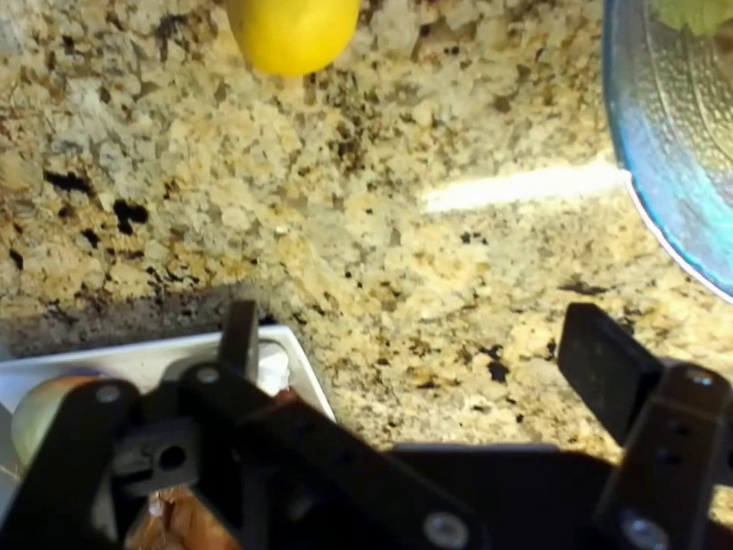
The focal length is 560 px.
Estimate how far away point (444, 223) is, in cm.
31.8
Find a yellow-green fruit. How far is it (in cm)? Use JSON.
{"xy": [33, 415], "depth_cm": 39.0}
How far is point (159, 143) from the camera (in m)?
0.32
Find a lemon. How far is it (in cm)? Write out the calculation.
Location: (292, 33)
Opposite edges: (235, 38), (350, 38)
Apparent size = 350 − 235 = 115 px
Real size ≈ 4.6 cm
Distance from the camera = focal length × real size / apparent size = 560 × 4.6 / 115 = 22.4 cm
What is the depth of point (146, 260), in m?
0.38
